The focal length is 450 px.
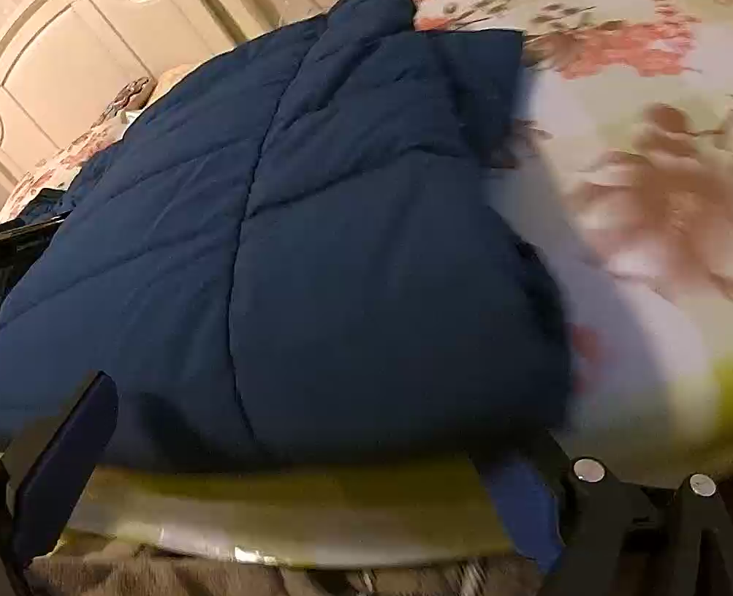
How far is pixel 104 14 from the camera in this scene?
104.2 cm

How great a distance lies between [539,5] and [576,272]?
23.3 cm

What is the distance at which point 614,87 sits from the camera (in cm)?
16.8

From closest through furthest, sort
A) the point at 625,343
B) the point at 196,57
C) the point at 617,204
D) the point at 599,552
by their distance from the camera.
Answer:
1. the point at 599,552
2. the point at 625,343
3. the point at 617,204
4. the point at 196,57

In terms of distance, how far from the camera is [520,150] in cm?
17.4

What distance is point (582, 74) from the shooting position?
18.5 centimetres

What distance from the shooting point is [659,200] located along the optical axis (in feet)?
0.412

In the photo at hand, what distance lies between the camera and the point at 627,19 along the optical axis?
7.62 inches

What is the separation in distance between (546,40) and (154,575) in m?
0.372

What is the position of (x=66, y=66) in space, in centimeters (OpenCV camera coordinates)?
(-102.7, -81.2, 117.4)

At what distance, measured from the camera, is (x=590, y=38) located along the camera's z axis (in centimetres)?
19.9

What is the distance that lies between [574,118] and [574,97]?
17mm

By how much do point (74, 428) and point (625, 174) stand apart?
18.1 centimetres

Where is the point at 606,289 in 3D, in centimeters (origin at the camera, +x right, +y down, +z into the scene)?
(7.2, -0.1, 12.1)

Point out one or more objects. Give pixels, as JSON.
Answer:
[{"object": "jacket", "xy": [280, 240]}]

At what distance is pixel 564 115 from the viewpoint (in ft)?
0.568

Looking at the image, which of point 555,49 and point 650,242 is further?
point 555,49

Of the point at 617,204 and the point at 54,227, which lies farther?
the point at 54,227
